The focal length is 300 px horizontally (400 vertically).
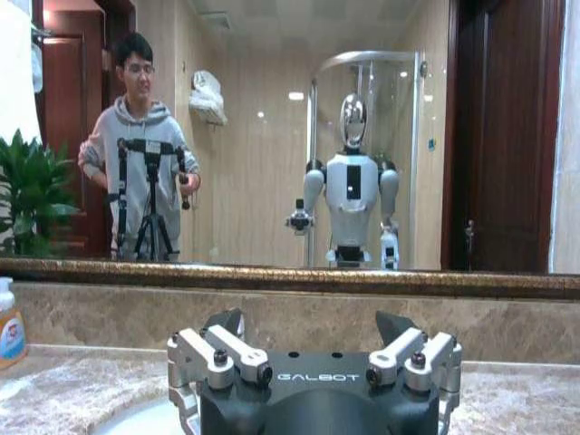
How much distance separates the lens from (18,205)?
32.25 inches

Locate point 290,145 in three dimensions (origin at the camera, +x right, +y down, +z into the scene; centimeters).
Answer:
(0.1, -47.8, 261.8)

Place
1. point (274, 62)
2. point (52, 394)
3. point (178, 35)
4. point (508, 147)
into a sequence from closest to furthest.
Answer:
point (52, 394) → point (508, 147) → point (178, 35) → point (274, 62)

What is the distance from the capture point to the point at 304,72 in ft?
8.567

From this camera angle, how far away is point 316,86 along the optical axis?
7.818ft

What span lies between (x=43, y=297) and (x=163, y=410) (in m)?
0.262

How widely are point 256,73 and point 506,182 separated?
2.225 metres

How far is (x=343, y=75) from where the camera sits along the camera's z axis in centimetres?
221.8

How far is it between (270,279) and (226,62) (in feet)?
8.131

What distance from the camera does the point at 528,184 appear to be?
26.49 inches

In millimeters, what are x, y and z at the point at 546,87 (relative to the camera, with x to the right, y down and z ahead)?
(556, -209, 628)

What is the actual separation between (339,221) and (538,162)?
1.509ft

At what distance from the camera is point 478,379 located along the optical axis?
36.7 centimetres

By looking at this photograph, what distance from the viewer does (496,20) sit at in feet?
2.704

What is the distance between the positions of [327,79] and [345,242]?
172.5cm

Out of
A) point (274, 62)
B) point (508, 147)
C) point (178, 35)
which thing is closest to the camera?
point (508, 147)

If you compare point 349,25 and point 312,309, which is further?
point 349,25

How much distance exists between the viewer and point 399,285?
0.407 m

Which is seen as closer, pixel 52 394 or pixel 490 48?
pixel 52 394

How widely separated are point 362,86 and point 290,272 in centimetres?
190.0

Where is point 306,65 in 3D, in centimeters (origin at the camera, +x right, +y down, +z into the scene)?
(14.7, -101.0, 260.8)

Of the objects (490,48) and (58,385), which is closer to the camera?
(58,385)

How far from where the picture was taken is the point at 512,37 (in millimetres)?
757
